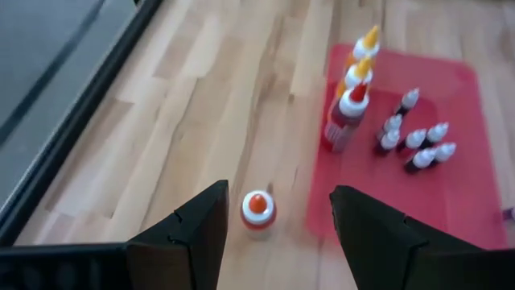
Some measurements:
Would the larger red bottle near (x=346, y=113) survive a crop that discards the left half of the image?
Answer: Yes.
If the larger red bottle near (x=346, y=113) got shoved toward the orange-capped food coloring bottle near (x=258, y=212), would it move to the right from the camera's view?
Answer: No.
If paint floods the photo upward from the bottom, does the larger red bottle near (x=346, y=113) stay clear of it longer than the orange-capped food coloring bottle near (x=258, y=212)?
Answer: Yes.
